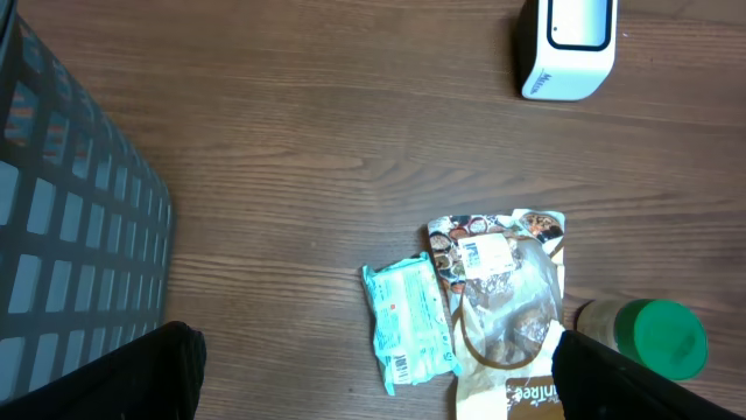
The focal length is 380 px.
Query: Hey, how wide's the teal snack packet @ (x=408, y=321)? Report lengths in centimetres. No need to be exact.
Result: About 7 centimetres.
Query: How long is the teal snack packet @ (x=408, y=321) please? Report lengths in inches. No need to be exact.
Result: Best guess, 5 inches.
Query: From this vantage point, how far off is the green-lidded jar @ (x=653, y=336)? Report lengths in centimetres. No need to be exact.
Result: Roughly 32 centimetres from the viewpoint.
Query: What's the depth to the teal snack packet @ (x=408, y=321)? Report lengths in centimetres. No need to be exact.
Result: Depth: 36 centimetres.
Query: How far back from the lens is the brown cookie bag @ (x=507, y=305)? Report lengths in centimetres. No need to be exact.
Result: The depth is 37 centimetres.
